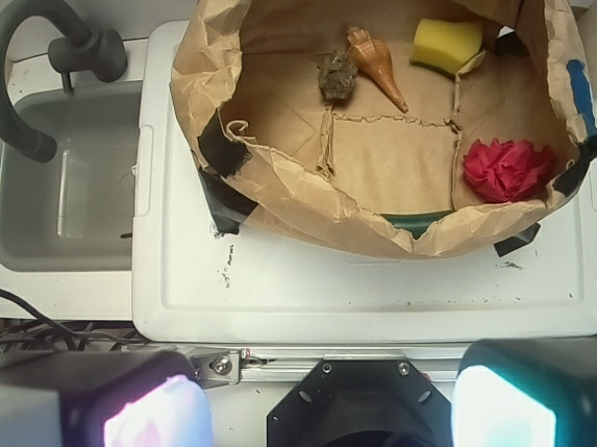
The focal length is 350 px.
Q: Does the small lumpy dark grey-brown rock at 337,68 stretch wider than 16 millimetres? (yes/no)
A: Yes.
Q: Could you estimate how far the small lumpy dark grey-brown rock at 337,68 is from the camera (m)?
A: 0.268 metres or so.
